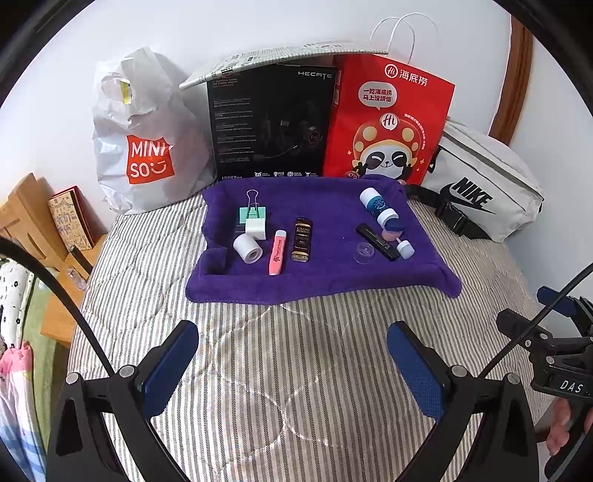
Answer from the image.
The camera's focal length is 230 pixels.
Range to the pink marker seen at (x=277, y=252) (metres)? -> 0.307 metres
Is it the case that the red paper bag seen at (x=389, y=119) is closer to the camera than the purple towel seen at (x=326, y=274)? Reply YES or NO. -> NO
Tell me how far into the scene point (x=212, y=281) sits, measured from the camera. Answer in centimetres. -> 25.3 centimetres
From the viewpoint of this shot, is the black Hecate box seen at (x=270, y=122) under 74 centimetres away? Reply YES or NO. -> YES
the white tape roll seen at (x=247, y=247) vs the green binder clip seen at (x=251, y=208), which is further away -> The green binder clip
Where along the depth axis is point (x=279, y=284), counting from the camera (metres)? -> 0.259 metres
